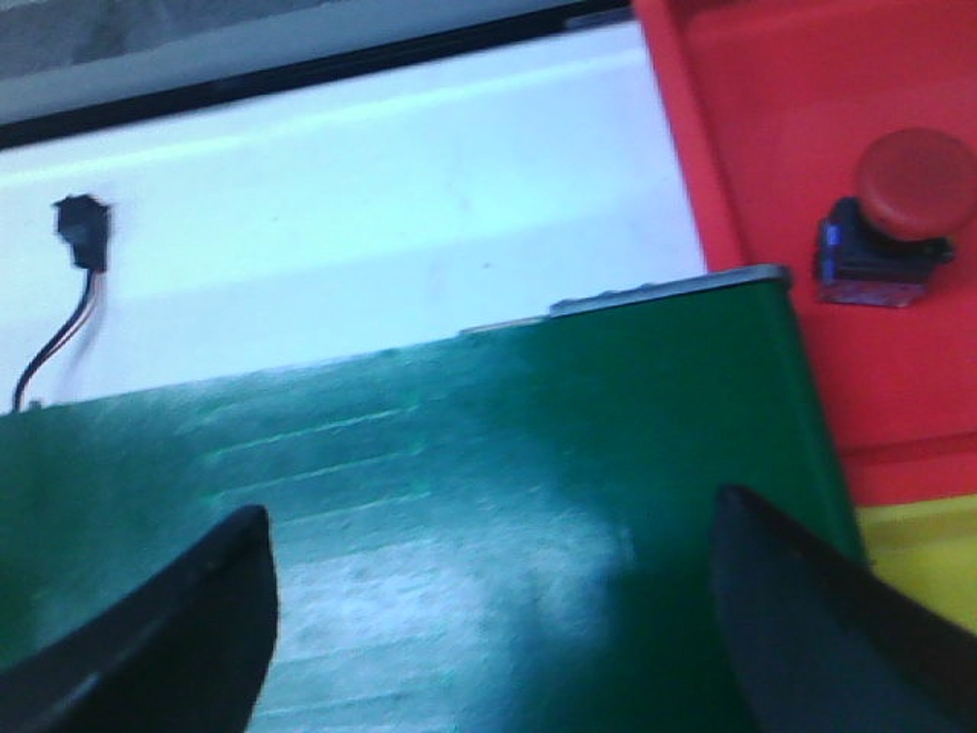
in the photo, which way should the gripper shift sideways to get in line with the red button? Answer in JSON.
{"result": "right"}
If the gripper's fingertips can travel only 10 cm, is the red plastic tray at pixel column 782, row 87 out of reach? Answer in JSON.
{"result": true}
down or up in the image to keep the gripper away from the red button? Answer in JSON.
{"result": "down"}
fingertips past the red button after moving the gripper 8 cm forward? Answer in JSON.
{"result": false}
